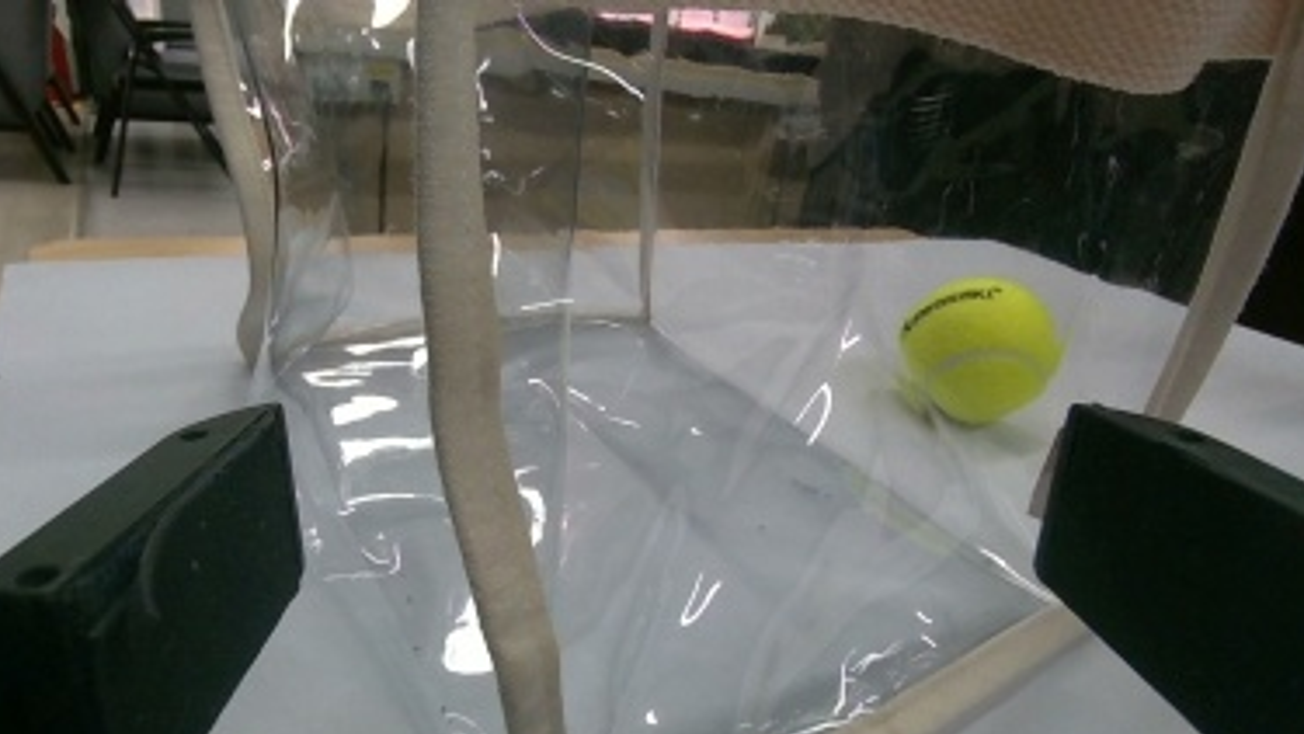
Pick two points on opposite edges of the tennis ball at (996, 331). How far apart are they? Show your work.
Real size ≈ 6.3 cm
Edges: (930, 397), (1034, 294)
Size in the image = √((1034 − 930)² + (397 − 294)²) = 146 px
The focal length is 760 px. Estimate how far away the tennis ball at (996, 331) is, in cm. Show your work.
Distance = focal length × real size ÷ size in the image = 760 × 6.3 ÷ 146 = 32.8 cm
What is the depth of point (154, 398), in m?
0.274
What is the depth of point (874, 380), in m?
0.395
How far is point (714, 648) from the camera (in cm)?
20.6
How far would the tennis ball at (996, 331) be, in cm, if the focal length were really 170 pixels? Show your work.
Distance = focal length × real size ÷ size in the image = 170 × 6.3 ÷ 146 = 7.3 cm
